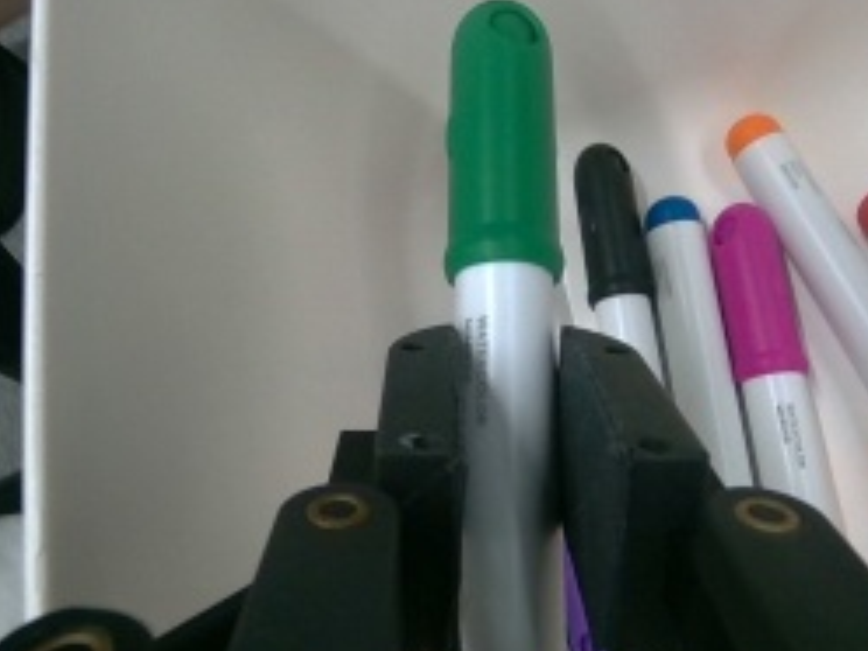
[INFO] the green-capped marker width estimate: 1.6 cm
